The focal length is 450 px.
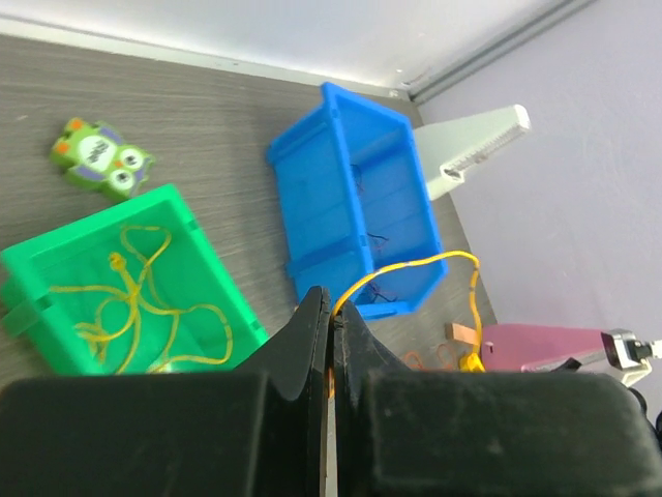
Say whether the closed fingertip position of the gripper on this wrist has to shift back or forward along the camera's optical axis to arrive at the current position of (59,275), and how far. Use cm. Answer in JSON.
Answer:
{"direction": "forward", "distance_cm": 17.5}

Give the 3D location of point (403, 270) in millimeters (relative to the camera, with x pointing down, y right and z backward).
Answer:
(27, 90, -547)

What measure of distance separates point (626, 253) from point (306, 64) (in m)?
0.601

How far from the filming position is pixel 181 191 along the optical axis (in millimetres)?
427

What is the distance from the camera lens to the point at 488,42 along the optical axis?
0.779 metres

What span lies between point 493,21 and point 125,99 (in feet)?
1.916

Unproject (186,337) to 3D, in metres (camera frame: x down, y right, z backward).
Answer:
(0.075, -0.122, -0.382)

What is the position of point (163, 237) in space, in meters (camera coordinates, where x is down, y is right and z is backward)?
(-0.008, -0.128, -0.345)

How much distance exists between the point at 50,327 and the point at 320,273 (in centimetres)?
25.6

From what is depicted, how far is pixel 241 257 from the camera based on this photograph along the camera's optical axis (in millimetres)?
455

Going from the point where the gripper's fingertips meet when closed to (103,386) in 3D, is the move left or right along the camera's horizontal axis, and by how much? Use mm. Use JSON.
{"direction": "left", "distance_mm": 17}

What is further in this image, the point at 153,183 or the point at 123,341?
the point at 153,183

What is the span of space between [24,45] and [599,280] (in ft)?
2.788

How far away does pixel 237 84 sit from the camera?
0.525 meters

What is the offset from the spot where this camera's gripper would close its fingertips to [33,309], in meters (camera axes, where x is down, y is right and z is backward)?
(0.015, -0.163, -0.098)

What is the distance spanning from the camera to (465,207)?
2.915 feet

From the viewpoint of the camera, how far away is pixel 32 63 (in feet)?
1.191

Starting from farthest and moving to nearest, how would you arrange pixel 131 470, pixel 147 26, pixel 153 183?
pixel 147 26 → pixel 153 183 → pixel 131 470

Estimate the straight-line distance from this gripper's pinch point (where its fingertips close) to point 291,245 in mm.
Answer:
354

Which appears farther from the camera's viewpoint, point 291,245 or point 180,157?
point 291,245

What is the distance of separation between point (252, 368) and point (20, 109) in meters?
0.369

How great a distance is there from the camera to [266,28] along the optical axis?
516 millimetres

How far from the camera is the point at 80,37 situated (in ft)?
1.310

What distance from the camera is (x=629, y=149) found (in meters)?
0.705

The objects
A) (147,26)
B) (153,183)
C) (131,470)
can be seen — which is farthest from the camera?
(147,26)

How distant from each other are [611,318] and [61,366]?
81.6 centimetres

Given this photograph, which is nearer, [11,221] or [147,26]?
[11,221]
